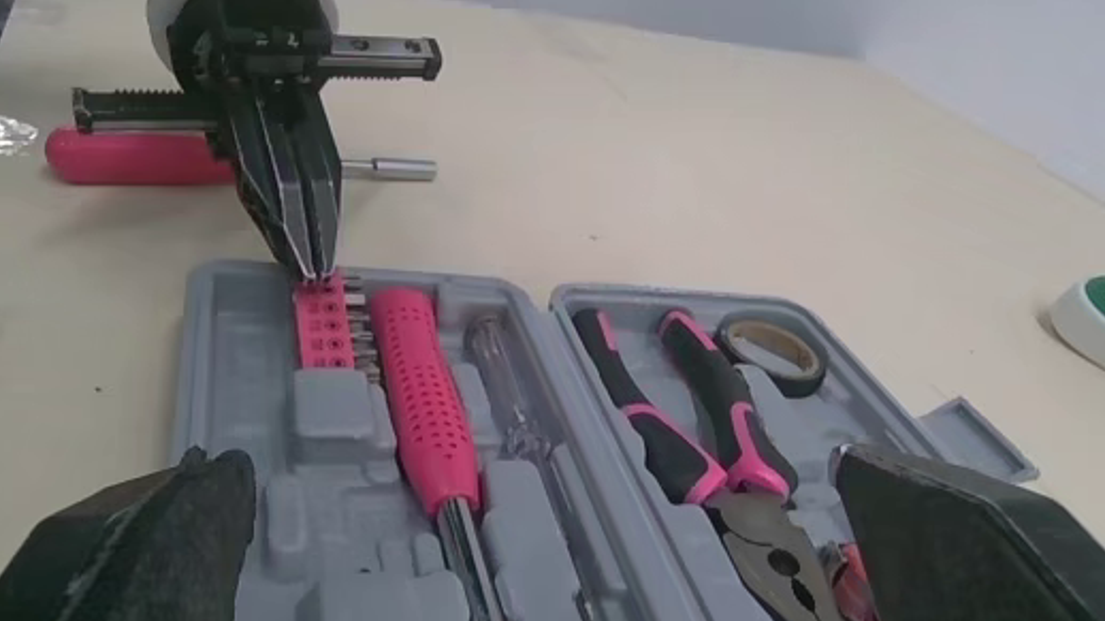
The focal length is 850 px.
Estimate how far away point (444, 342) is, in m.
0.293
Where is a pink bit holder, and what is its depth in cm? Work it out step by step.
Pixel: (321, 327)
Edge pixels: (296, 327), (348, 320)
Span in the image = √((348 − 296)² + (327 − 320)²) = 52 px
Actual span ≈ 1.7 cm
Distance from the camera = focal length × actual span / span in the image = 850 × 1.7 / 52 = 27.8 cm
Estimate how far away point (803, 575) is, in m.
0.223
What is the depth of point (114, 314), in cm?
27.6
